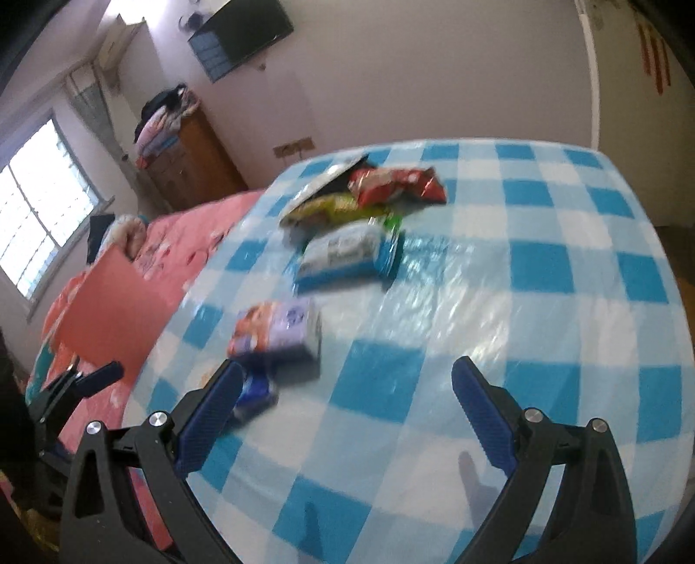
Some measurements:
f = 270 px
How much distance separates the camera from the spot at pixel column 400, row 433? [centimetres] 14.9
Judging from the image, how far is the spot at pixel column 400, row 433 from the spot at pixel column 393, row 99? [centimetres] 143.7
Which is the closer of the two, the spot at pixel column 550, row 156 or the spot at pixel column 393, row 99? spot at pixel column 550, row 156
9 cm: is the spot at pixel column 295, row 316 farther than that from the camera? yes
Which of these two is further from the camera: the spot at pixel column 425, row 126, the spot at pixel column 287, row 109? spot at pixel column 287, row 109
